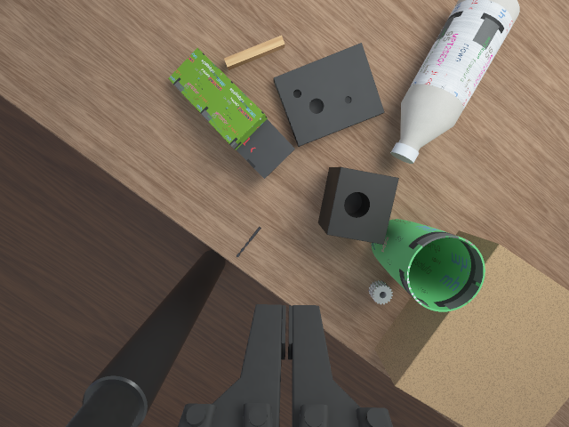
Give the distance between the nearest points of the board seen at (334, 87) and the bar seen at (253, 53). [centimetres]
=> 3.2 centimeters.
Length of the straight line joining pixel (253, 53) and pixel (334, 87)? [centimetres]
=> 10.8 centimeters.
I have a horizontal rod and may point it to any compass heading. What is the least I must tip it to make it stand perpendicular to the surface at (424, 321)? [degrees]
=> 0 degrees.
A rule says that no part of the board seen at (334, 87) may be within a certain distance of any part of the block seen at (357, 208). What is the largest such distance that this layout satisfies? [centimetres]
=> 4.0 centimeters.
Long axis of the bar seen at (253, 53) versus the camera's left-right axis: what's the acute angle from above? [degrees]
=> 21 degrees.
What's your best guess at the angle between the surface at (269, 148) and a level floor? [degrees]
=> 0 degrees.
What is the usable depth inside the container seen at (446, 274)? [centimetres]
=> 12.5 centimeters.
